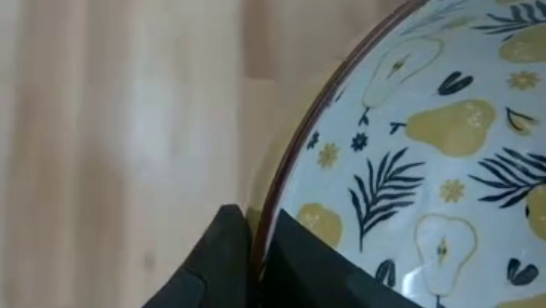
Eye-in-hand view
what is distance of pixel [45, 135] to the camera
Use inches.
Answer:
The depth is 12.6 inches.
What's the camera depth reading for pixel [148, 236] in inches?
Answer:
Maybe 13.9 inches.
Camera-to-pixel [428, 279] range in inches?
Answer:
Estimated at 6.1 inches.
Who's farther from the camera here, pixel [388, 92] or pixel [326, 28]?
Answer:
Farther: pixel [326, 28]
